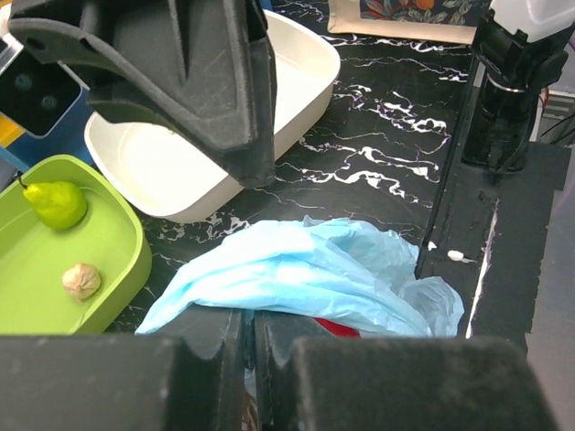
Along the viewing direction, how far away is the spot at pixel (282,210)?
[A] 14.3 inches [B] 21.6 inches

[B]

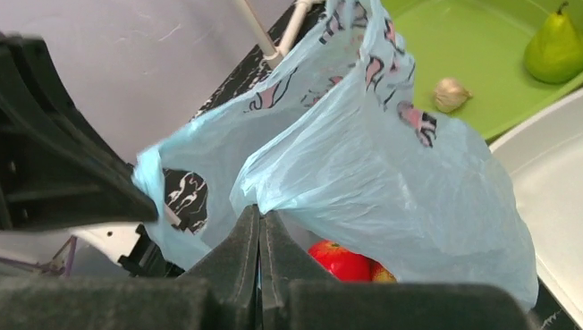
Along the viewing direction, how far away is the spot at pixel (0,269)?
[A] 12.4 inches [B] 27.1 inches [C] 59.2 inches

[B]

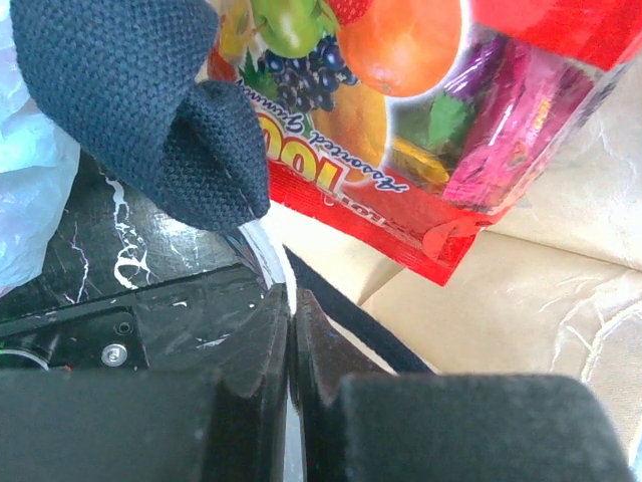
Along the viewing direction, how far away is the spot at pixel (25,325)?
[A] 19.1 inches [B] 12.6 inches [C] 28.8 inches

[B]

